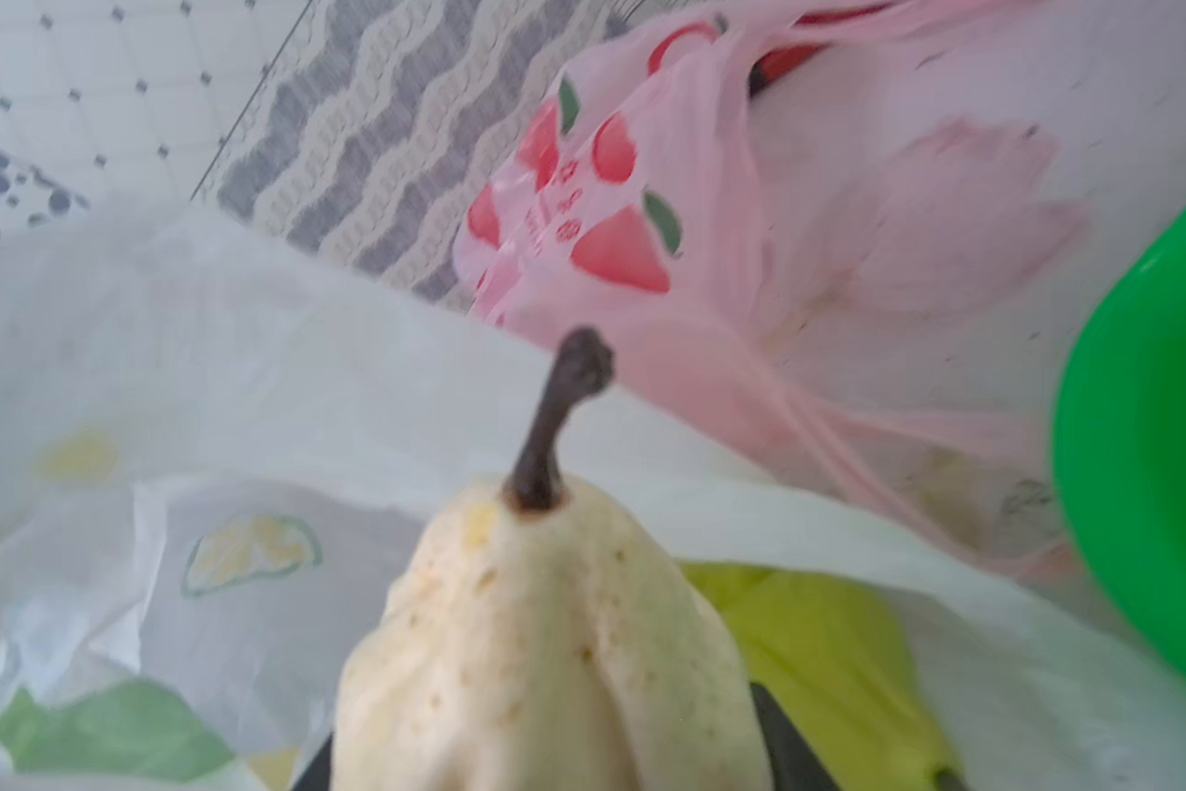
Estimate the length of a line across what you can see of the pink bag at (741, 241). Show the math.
Actual size ≈ 33.4 cm
Opposite edges: (467, 222), (1048, 263)
Size in the image = √((1048 − 467)² + (263 − 222)²) = 582 px
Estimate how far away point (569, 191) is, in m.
0.355
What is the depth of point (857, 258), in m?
0.327
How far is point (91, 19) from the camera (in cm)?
38.7
